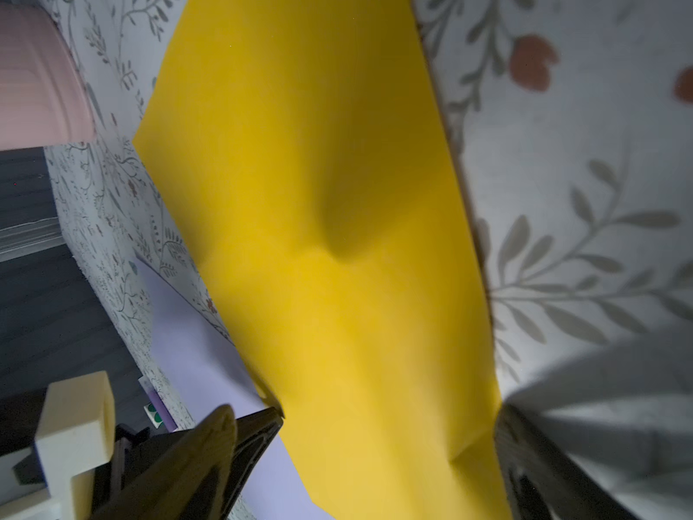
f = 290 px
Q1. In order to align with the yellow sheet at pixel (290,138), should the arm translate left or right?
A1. Left, that's it.

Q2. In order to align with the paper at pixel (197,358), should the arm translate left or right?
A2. Left, that's it.

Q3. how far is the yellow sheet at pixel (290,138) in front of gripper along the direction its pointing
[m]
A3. Roughly 0.047m ahead of the tips.

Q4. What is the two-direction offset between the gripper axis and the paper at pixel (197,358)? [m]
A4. Go 0.181m left and 0.139m down.

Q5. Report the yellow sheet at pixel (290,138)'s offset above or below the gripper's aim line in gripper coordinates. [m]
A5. Go 0.076m up.

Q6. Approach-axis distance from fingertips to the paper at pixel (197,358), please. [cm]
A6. Approx. 16.4cm.

